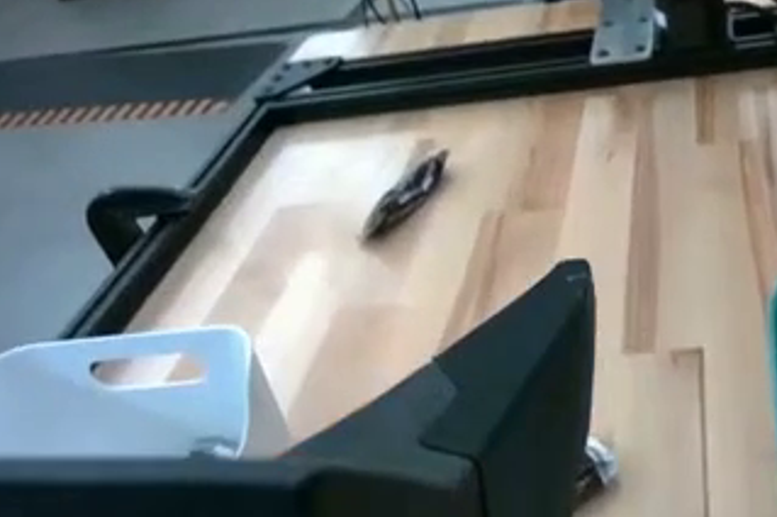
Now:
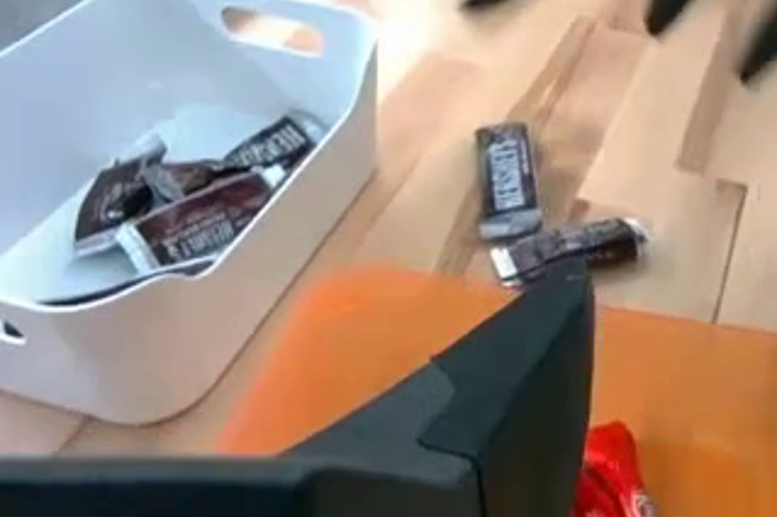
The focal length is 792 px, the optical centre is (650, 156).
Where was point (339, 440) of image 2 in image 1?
on the gripper
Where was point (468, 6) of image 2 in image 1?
[371, 239]
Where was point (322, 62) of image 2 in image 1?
[208, 385]
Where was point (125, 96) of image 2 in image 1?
hidden
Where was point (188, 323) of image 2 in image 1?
out of view
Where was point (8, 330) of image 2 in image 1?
out of view
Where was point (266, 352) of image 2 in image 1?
out of view
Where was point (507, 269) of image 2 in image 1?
out of view
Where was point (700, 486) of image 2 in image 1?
out of view
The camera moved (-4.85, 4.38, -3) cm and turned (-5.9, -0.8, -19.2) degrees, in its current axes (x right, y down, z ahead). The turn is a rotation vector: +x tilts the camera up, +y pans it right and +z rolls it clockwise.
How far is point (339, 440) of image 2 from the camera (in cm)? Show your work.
In image 1: it moves with the camera, so can't triangulate
Estimated depth ≈ 6.1 cm
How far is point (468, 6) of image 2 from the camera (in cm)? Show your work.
In image 1: (371, 239)
Lens distortion: small
Without the rotation = (371, 239) rotated by (5.9, 0.8, 19.2) degrees = (385, 64)
Parallax in x = 385 − 468 = -83 px
Pixels from centre = 385 − 650 = -265 px
Depth = (focal length × move right − pixels from centre × move ahead) ÷ parallax = (792 × (-4.85) − (-265) × (-3)) ÷ (-83) = (-3841.2 − 795) ÷ (-83) = -4636.2 ÷ (-83) = 55.9 cm
